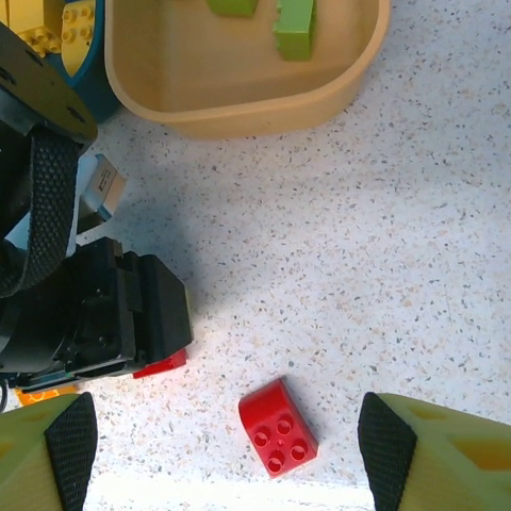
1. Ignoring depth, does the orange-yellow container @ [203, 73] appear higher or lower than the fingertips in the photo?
Higher.
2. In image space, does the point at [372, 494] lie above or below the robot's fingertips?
Below.
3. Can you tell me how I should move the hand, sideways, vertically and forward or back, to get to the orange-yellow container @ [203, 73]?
0.015 m to the left, then 0.060 m up, then 0.264 m forward.
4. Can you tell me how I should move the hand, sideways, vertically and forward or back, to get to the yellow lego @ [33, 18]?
0.144 m to the left, then 0.098 m up, then 0.292 m forward.
